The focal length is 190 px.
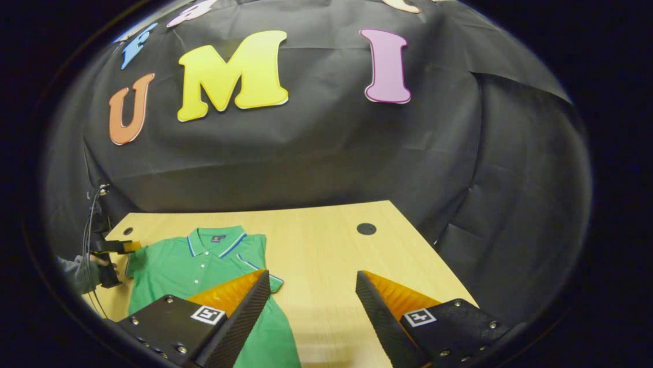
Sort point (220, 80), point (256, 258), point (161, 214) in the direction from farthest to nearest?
point (161, 214), point (220, 80), point (256, 258)

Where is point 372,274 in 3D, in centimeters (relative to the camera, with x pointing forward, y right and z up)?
(12.9, 3.8, -8.1)

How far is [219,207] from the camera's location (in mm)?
549

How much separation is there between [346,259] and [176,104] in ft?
2.304

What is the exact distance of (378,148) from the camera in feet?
1.788

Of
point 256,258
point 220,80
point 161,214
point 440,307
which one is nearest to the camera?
point 440,307

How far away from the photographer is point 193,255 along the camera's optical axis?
34.8cm

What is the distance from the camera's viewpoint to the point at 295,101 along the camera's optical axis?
0.459m

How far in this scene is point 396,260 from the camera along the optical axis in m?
0.363

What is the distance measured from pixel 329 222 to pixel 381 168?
0.253m

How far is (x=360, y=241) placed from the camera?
1.409 ft

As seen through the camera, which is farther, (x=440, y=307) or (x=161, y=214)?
(x=161, y=214)

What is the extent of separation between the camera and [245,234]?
44.6 centimetres

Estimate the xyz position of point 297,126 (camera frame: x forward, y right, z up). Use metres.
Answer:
(0.483, -0.077, 0.180)

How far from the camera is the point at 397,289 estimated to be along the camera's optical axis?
102mm

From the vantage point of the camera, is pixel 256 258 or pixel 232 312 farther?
pixel 256 258

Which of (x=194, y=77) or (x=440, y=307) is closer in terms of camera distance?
(x=440, y=307)

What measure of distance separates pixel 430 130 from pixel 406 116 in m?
0.107

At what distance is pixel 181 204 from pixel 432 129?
3.028ft

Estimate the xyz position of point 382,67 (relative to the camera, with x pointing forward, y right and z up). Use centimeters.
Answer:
(43.5, 17.4, 39.7)

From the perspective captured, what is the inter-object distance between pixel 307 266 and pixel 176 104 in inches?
25.52

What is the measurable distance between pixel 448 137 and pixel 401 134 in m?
0.201

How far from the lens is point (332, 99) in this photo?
0.465 metres
